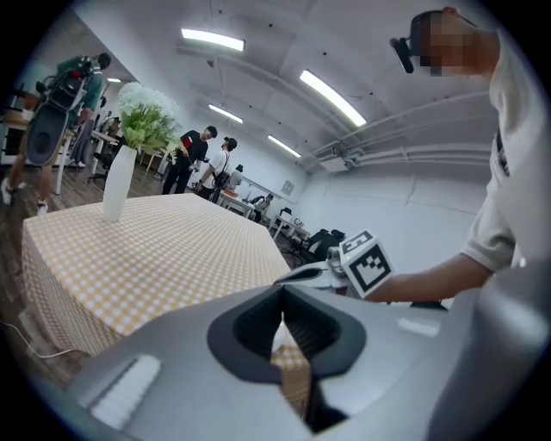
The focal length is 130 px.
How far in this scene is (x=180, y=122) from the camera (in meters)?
3.31

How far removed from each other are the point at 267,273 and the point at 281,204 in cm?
510.7

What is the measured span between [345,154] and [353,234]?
82.99 inches

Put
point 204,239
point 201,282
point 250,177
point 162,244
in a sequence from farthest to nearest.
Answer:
point 250,177 → point 204,239 → point 162,244 → point 201,282

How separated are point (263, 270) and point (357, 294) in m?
0.39

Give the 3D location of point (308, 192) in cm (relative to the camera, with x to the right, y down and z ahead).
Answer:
(123.1, -112.7, 510.8)

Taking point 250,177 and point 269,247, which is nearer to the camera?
point 269,247

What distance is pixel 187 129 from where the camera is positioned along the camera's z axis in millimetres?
3824

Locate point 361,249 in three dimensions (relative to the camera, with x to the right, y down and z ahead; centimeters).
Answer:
(11.1, 3.9, 15.5)

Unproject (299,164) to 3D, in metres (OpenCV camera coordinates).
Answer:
(0.896, -2.370, 5.259)

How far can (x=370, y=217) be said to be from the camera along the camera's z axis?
90.88 inches

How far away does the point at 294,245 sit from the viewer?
299.1 centimetres

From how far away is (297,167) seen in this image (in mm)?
5359

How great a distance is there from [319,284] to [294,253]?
3.21 meters

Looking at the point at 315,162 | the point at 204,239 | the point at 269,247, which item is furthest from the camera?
the point at 315,162

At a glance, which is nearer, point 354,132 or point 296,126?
point 354,132

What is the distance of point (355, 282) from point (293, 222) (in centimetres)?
474.4

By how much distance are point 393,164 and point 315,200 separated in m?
2.62

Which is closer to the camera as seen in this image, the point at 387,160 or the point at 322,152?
the point at 387,160

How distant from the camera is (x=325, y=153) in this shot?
3387mm

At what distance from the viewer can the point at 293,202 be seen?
561.2 centimetres

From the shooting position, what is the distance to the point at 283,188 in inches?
211.80

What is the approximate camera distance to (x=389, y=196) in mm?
2075
